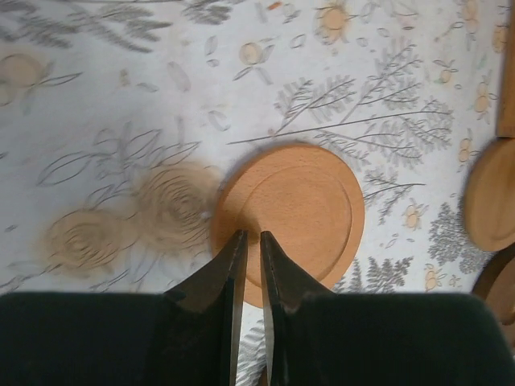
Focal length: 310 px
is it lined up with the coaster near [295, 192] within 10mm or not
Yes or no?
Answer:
no
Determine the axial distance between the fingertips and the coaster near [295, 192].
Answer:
about 0.9in
